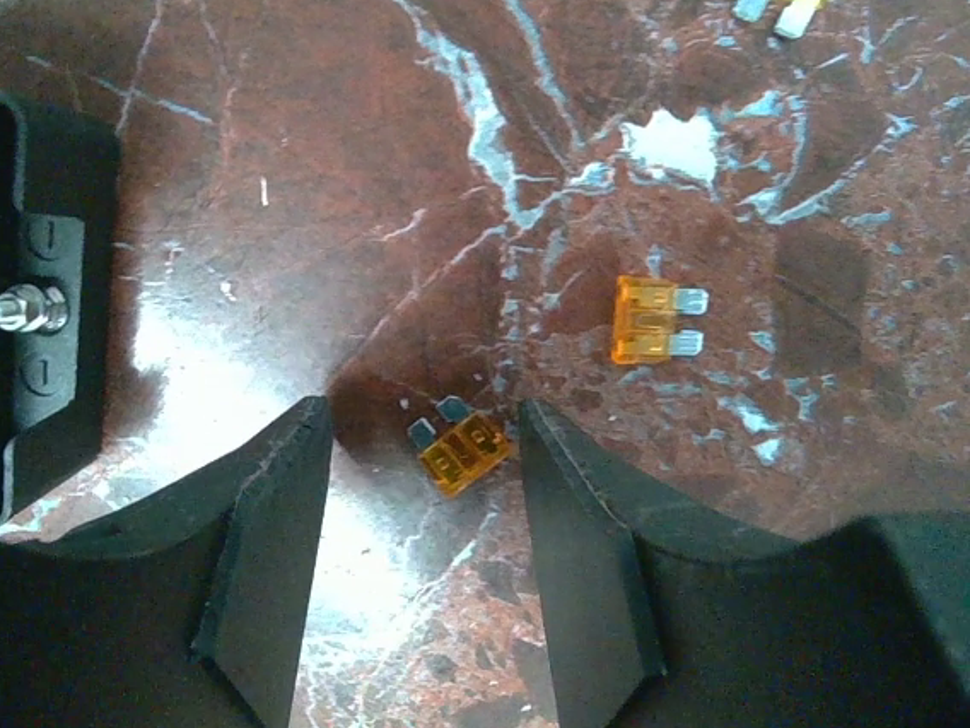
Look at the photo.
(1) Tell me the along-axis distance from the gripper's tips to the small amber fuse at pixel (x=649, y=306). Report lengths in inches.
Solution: 0.5 inches
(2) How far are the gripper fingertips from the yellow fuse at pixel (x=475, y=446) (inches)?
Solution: 0.7 inches
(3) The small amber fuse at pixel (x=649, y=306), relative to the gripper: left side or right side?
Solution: Right
